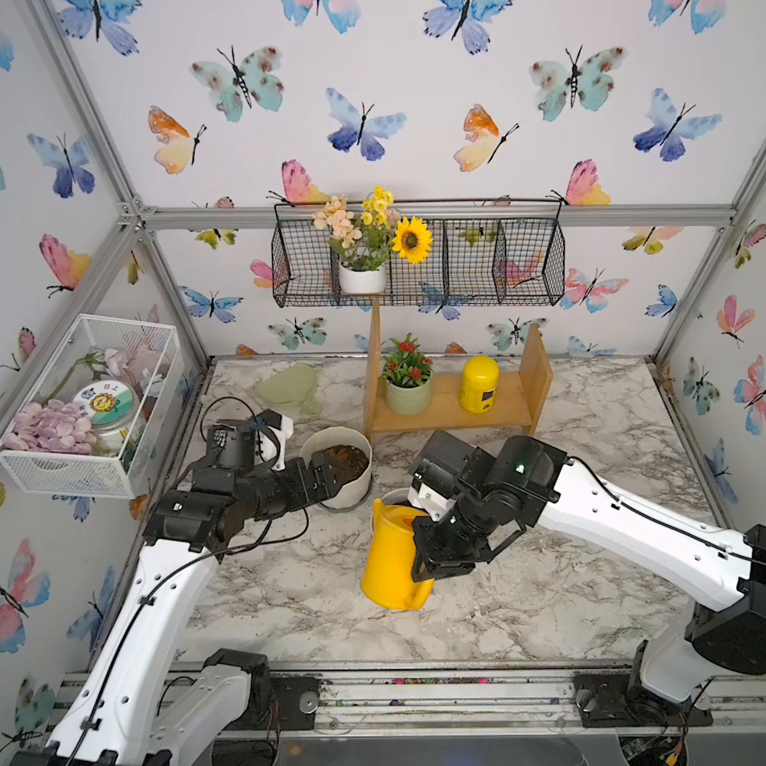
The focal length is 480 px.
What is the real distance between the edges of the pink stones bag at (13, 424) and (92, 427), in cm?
8.7
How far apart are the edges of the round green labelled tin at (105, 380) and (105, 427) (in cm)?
7.1
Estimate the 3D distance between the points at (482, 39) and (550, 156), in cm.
22.7
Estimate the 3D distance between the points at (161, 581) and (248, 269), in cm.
78.0
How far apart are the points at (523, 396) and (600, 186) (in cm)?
44.0
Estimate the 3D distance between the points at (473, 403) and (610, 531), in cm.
55.9
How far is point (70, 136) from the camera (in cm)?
79.7
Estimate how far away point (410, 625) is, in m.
0.836
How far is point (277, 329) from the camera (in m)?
1.208
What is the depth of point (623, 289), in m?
1.111
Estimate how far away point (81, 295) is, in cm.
78.5
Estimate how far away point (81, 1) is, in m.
0.714
